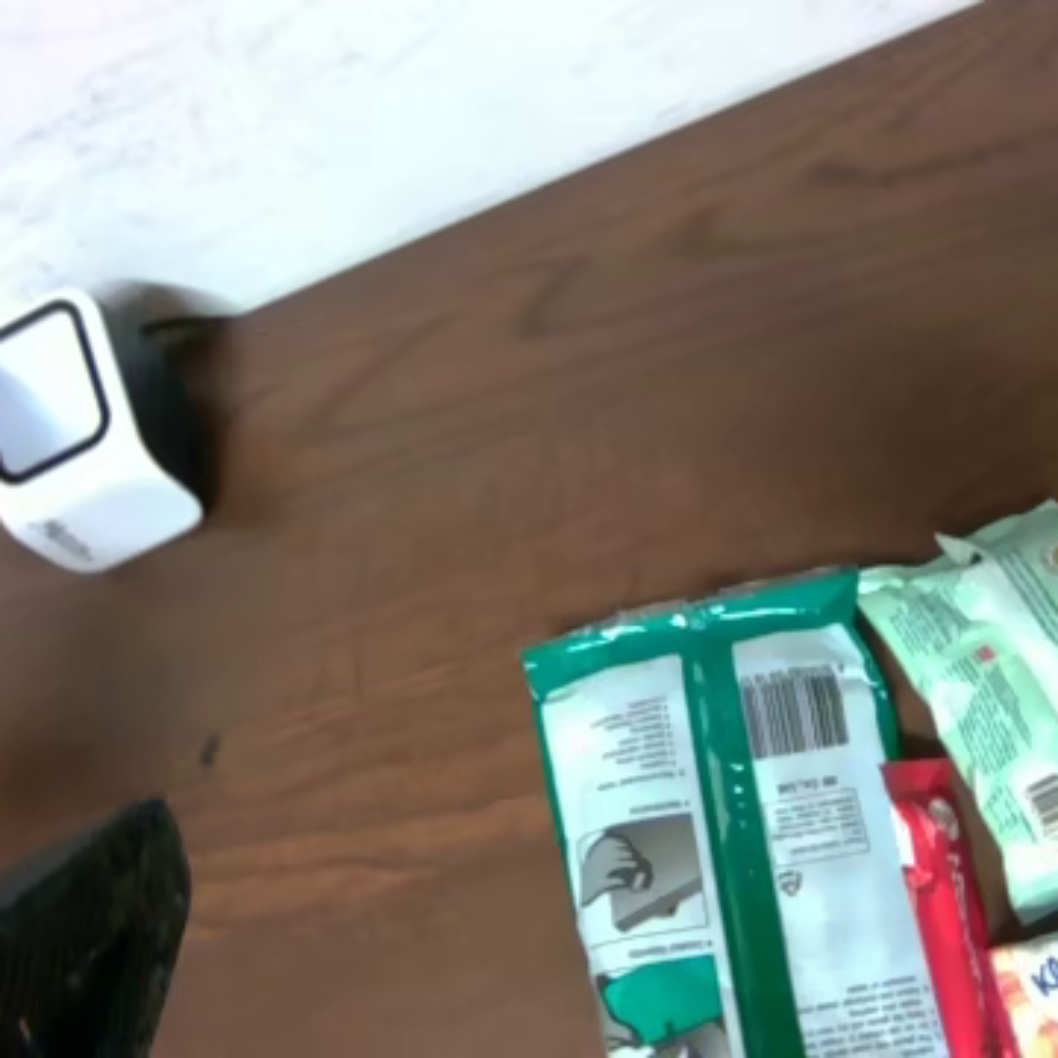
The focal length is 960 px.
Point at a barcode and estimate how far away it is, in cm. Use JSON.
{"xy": [789, 700], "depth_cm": 35.5}
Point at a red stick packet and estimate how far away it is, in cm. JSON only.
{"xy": [921, 780], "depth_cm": 33.5}
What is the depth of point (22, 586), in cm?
54.0
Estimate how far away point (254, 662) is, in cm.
46.7
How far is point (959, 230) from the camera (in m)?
0.445
